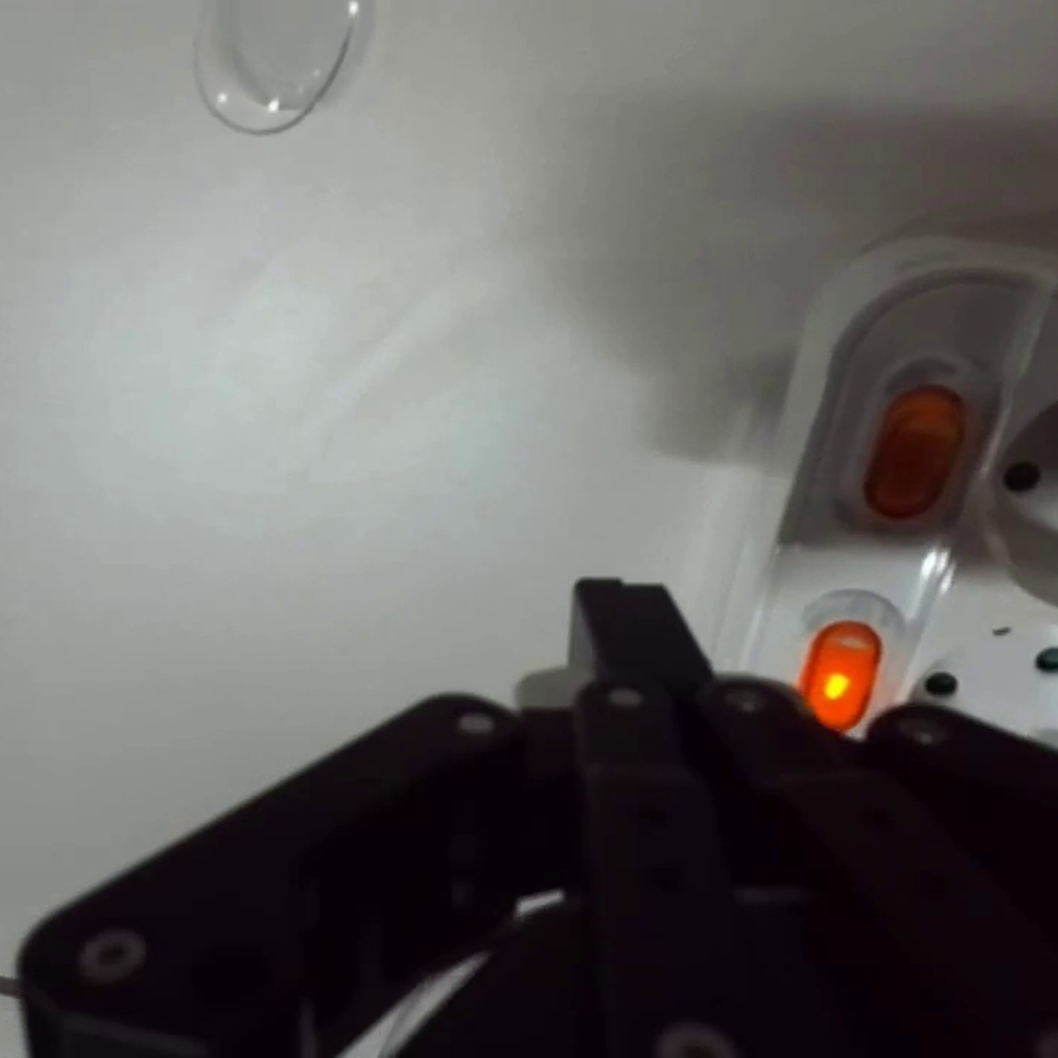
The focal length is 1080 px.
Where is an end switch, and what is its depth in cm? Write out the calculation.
Location: (916, 451)
Edges: (894, 520), (937, 384)
Size in the image = √((937 − 894)² + (520 − 384)²) = 143 px
Actual size ≈ 2.4 cm
Depth = focal length × actual size ÷ size in the image = 1080 × 2.4 ÷ 143 = 18.1 cm
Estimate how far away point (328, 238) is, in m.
0.216
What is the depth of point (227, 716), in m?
0.273
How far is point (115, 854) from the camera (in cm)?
30.4
